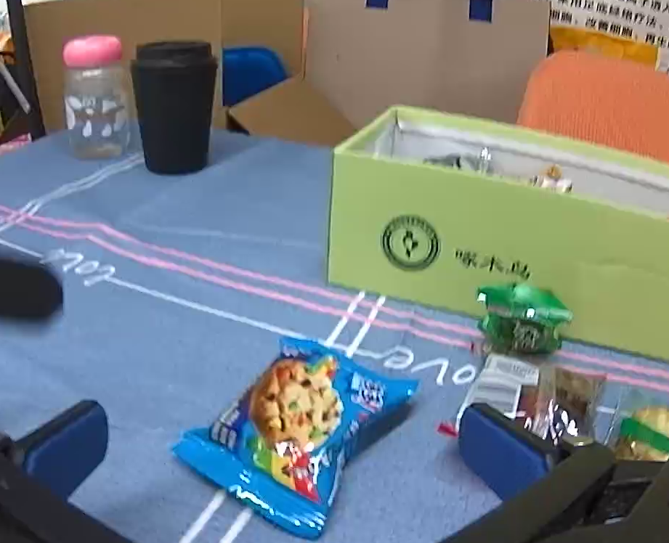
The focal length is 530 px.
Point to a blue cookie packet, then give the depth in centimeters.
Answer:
(298, 435), 20.5 centimeters

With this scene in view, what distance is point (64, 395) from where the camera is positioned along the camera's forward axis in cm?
24.1

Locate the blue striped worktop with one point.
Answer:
(156, 257)

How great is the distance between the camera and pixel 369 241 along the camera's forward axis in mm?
331

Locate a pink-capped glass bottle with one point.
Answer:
[94, 97]

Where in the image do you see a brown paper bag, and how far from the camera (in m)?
[425,46], 0.862 m

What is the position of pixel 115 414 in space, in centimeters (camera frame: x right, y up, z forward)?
(-10.2, -6.8, 23.5)

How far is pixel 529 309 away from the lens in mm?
278

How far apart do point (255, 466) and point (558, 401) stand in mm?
135

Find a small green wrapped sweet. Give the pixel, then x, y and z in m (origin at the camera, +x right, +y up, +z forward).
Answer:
(523,317), at (0.101, -0.024, 0.277)

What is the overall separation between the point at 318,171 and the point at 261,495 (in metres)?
0.395

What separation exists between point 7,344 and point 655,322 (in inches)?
15.11

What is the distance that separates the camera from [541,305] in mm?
277

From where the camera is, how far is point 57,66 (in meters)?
0.658

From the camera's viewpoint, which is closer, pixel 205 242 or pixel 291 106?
pixel 205 242

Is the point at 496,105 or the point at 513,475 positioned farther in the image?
the point at 496,105

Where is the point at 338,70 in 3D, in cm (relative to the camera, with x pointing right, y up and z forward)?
(1.2, 35.5, 91.6)

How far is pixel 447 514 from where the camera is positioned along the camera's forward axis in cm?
20.3

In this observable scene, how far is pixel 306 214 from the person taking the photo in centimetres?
44.9

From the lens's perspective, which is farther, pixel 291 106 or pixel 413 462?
pixel 291 106

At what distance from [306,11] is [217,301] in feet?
2.450

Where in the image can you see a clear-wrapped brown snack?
(556, 395)

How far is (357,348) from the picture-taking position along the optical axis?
0.296m
